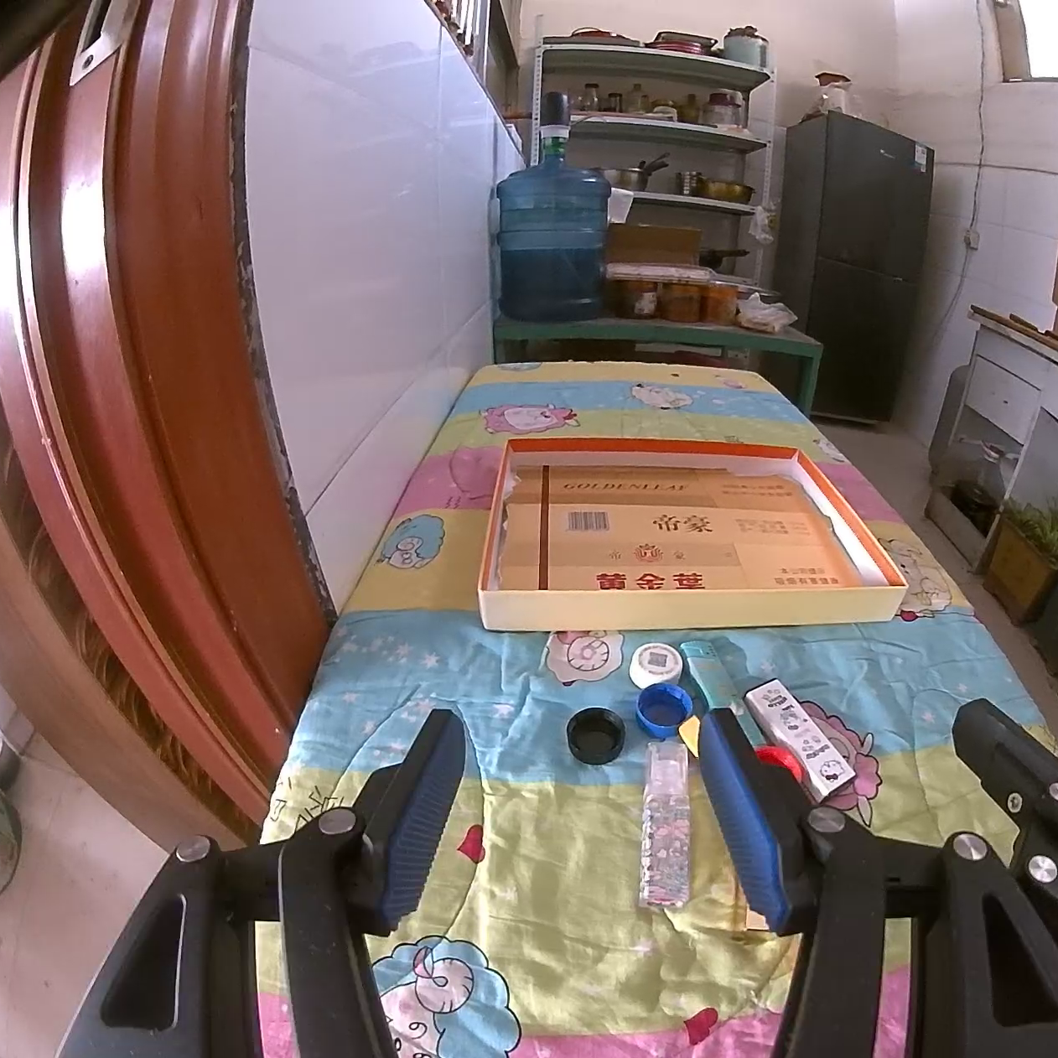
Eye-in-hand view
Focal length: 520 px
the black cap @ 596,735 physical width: 3.0 cm.
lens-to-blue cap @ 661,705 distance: 28.2 cm.
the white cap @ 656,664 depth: 29.3 cm.
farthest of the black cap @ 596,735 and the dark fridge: The dark fridge.
